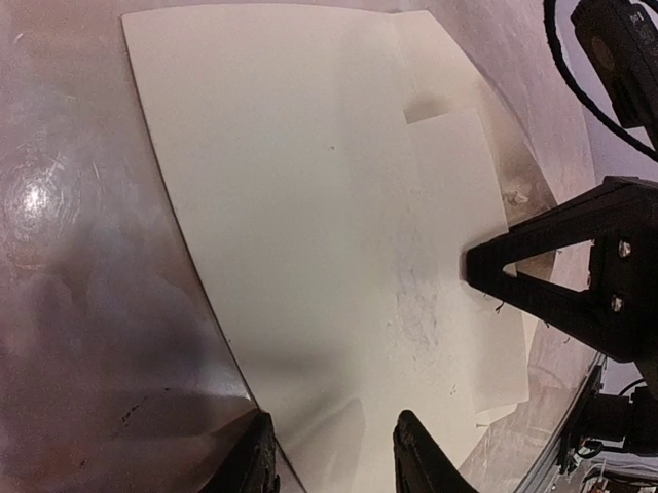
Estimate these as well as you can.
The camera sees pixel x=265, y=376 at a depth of 10 centimeters.
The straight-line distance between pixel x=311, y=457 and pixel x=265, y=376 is 4 centimeters.
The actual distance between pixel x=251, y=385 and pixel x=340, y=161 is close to 7 centimeters.
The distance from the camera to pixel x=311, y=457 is 10 centimeters.
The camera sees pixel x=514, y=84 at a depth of 23 centimeters.
